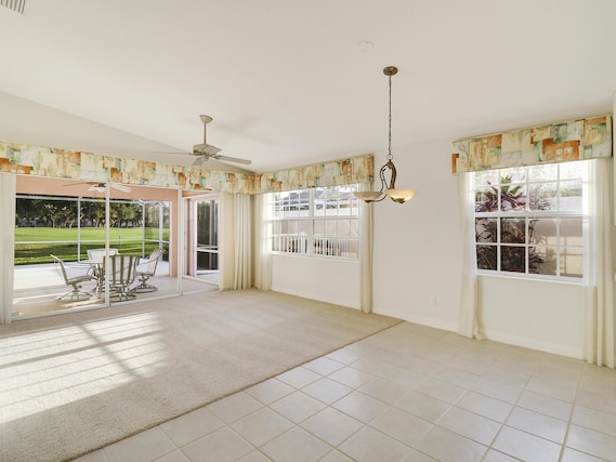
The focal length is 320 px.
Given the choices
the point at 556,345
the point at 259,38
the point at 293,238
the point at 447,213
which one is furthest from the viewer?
the point at 293,238

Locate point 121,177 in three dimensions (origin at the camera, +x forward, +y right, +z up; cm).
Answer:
(516, -299, 85)

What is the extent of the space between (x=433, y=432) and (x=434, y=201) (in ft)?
9.41

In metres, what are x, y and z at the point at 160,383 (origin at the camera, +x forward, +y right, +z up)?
(2.74, -1.25, -1.30)

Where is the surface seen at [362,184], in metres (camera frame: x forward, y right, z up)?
(5.11, 0.85, 0.74)

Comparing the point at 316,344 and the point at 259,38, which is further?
the point at 316,344

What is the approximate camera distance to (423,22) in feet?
7.26

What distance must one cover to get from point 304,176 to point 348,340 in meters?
3.05

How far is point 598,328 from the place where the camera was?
10.3ft

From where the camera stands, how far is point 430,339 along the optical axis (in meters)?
3.85

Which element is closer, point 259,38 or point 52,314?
point 259,38

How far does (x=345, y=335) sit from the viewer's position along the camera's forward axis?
3.93 metres

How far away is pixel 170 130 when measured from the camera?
199 inches

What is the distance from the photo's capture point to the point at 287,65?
2.97 m

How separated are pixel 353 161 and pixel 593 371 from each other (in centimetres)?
371

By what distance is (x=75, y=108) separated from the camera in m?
4.62

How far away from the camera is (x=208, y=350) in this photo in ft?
11.4

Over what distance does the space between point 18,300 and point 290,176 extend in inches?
203

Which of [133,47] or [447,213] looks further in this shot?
[447,213]

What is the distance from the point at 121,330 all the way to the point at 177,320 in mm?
676

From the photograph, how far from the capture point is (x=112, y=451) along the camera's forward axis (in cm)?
193

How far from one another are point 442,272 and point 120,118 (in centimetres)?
509

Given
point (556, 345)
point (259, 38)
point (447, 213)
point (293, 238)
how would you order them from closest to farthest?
point (259, 38)
point (556, 345)
point (447, 213)
point (293, 238)
